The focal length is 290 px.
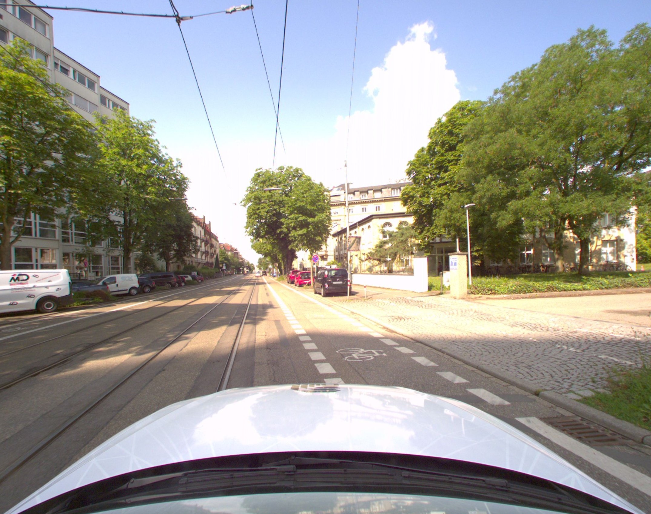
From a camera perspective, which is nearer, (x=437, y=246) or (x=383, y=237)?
(x=437, y=246)

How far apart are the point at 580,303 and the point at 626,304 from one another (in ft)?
4.18

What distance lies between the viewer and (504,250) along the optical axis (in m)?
22.5

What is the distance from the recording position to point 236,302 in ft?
49.2

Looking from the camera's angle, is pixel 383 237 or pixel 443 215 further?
pixel 383 237

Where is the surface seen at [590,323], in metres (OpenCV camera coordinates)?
(6.48, 1.62, 7.51)

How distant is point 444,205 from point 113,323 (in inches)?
826

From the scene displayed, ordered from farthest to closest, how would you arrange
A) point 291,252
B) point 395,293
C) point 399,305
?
point 291,252 → point 395,293 → point 399,305

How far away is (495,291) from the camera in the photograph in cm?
1284

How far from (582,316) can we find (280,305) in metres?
10.4

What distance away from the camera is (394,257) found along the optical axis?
1205 inches

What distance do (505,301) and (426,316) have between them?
14.0 feet

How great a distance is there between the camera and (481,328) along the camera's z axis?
25.0ft

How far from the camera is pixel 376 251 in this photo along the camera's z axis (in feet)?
101

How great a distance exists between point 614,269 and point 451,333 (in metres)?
35.6

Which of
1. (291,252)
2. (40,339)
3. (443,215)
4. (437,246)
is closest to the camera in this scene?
(40,339)

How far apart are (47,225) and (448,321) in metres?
35.0

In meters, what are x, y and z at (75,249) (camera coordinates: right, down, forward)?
(-27.84, -0.83, 31.39)

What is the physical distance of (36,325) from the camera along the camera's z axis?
8.96 meters

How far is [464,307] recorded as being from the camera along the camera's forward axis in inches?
433

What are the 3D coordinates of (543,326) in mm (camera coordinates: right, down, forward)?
(5323, 1708, 7422)

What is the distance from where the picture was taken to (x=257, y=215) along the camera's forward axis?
121ft

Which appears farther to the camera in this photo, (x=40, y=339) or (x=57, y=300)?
(x=57, y=300)
